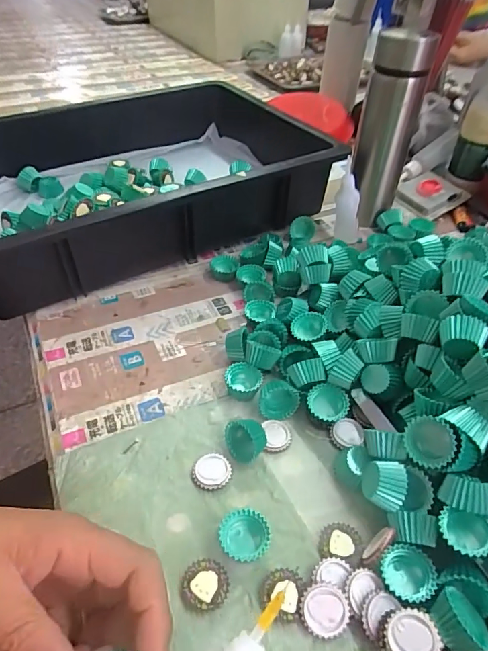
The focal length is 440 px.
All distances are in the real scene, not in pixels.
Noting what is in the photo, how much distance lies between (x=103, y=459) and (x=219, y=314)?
188mm

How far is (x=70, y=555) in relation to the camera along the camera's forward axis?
0.21 meters

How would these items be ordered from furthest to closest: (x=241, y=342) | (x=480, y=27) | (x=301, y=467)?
(x=480, y=27) > (x=241, y=342) > (x=301, y=467)

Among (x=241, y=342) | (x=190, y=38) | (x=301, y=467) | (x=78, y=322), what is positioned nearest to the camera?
(x=301, y=467)

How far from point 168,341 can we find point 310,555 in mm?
222

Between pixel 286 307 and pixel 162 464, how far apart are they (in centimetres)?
18.3

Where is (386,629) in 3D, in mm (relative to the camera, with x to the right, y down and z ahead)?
(79, 167, 241)

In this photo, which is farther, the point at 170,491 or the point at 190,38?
the point at 190,38

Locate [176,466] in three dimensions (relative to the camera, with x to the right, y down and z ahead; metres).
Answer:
(-0.050, 0.105, 0.325)

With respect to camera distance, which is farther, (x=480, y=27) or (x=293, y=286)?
(x=480, y=27)

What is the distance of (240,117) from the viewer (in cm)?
67.2

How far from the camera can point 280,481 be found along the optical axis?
0.32m

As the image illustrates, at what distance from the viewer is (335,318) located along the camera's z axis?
16.45 inches

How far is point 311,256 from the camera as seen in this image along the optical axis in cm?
44.0

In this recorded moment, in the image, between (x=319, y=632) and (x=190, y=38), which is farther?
(x=190, y=38)

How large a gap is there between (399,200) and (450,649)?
536 mm

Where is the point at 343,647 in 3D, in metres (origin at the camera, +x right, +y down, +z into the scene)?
(0.056, 0.183, 0.248)

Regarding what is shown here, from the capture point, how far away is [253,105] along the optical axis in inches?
25.32

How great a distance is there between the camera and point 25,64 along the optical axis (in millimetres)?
1253

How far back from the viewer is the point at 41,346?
0.41 meters

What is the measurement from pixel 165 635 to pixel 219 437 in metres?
0.15

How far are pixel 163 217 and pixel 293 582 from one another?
32.5 cm

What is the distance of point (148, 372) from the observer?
1.279 feet
